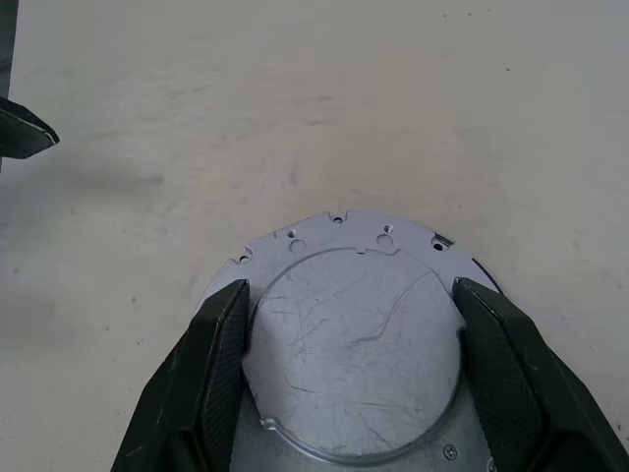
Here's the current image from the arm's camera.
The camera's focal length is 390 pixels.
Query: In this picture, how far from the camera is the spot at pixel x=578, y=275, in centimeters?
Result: around 14.1cm
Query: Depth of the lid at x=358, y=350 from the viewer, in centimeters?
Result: around 9.2cm
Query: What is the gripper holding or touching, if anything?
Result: It doesn't appear to be holding anything; the scratched grey disc between its fingers looks like part of the gripper itself.
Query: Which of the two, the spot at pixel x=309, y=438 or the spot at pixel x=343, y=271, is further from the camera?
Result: the spot at pixel x=343, y=271
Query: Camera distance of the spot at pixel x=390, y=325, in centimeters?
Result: around 9.5cm
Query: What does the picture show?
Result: A round, scratched, silver-grey disc sits between two black gripper fingers, above a pale, speckled surface.
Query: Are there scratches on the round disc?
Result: Yes, the disc has several scratches on it.
